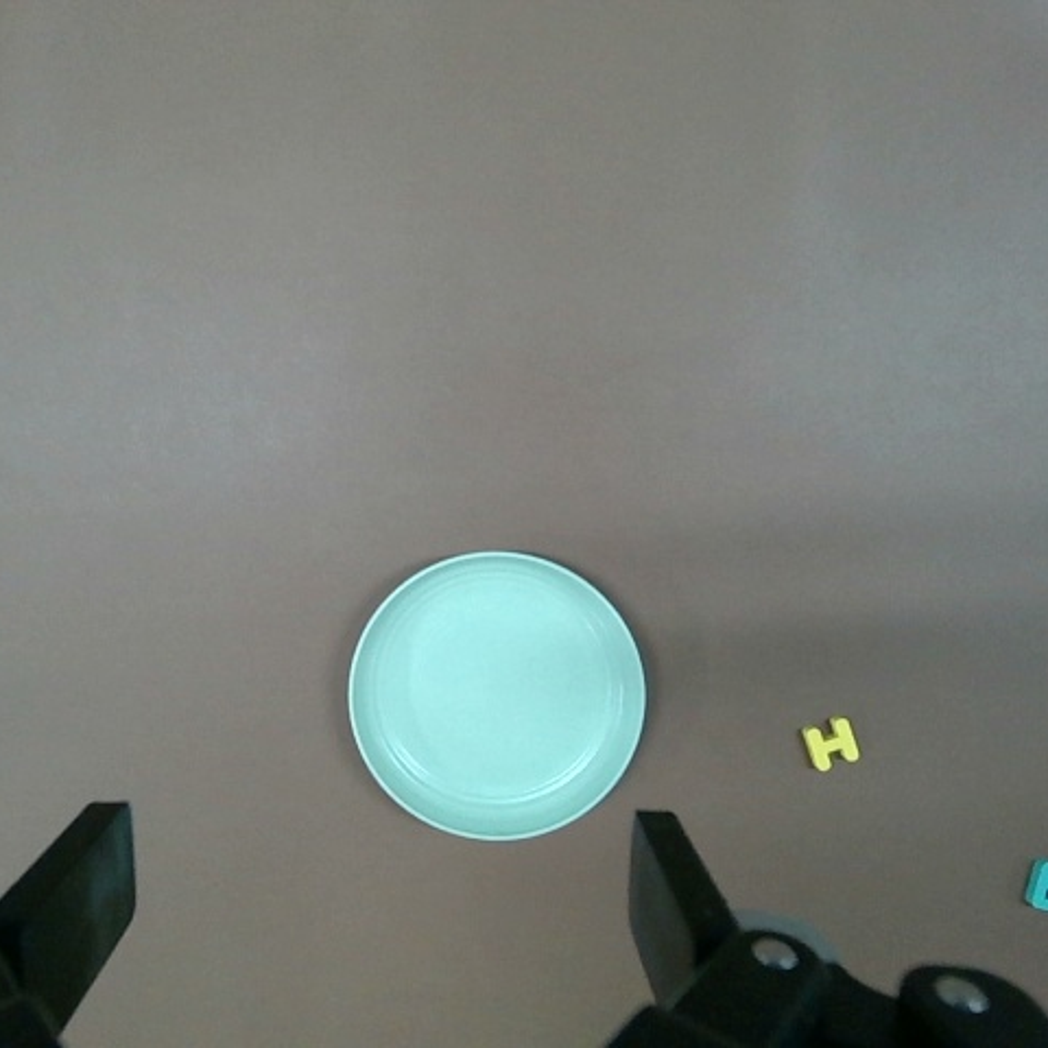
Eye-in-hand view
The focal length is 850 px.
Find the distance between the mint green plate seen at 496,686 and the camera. 59.0 cm
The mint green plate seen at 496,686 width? 19.9 cm
